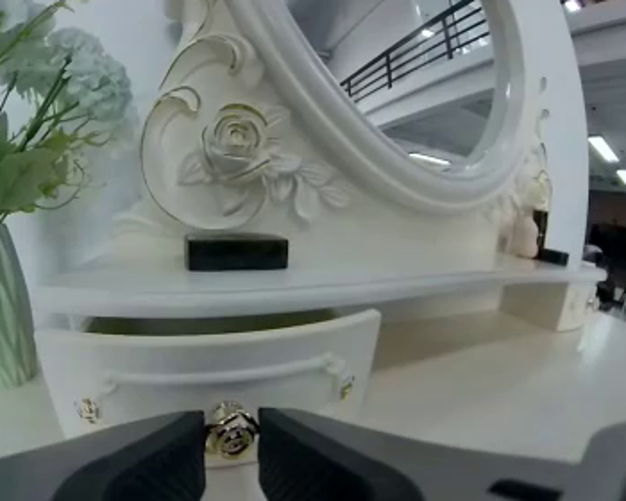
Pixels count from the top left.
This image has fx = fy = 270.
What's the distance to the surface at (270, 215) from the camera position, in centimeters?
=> 25 cm
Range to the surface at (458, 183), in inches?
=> 13 in
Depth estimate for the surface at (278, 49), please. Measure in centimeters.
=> 22 cm
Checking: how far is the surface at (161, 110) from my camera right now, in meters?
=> 0.19 m
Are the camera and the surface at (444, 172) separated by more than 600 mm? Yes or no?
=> no
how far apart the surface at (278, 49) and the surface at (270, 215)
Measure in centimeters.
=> 16 cm
